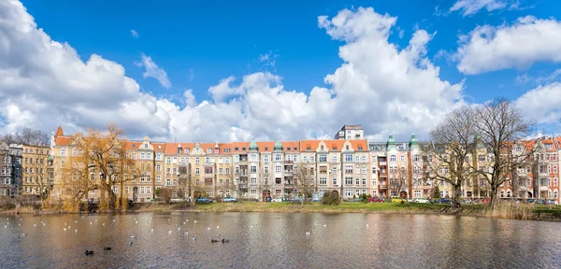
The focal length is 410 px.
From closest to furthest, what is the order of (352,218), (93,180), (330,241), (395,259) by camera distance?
(395,259)
(330,241)
(352,218)
(93,180)

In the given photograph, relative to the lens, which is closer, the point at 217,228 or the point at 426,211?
the point at 217,228

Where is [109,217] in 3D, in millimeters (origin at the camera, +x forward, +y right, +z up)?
(60969, -25232, -12236)

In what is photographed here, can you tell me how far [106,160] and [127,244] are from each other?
37.9m

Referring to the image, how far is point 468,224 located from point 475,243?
14.9m

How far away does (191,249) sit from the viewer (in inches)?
1291

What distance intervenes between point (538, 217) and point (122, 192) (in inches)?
2553

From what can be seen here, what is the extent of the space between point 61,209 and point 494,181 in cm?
6878

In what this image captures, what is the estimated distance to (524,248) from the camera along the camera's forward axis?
1287 inches

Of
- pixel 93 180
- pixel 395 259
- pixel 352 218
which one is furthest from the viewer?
pixel 93 180

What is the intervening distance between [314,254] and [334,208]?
41.4 meters

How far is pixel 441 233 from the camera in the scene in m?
41.1

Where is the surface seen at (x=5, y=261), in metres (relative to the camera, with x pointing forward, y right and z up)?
(28.53, -19.05, -8.83)

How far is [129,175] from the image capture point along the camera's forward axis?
74.7 m

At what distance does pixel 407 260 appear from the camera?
28828mm

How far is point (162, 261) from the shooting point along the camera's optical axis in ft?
93.2

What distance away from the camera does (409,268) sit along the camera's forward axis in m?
26.4

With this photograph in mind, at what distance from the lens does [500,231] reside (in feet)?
140

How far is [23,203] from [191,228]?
139 feet

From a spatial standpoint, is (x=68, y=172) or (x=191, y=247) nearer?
(x=191, y=247)

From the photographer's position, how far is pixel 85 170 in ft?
222

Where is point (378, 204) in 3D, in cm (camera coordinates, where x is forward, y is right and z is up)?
(7531, 1785, -1272)

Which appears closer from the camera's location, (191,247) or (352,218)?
(191,247)
